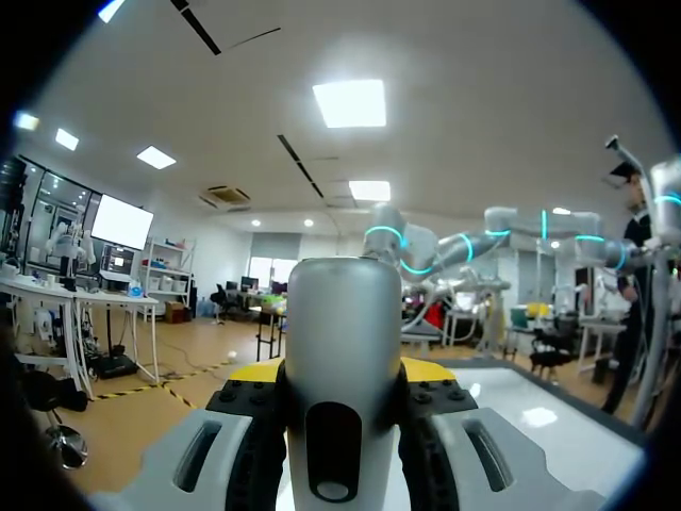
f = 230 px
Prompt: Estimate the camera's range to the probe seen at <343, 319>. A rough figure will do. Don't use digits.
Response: Eight centimetres

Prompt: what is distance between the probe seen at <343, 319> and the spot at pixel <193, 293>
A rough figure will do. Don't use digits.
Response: Five hundred twenty-nine centimetres

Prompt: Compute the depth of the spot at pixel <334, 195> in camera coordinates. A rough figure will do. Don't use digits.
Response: Three hundred seventy-two centimetres

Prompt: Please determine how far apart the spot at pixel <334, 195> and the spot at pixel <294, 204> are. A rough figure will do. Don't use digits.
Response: Ninety-seven centimetres

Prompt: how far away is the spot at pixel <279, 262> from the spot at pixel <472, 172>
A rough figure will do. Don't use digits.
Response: Four hundred seventy-nine centimetres

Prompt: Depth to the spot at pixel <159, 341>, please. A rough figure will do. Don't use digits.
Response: Two hundred fourteen centimetres

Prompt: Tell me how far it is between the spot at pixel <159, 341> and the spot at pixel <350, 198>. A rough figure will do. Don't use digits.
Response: Three hundred eighty centimetres

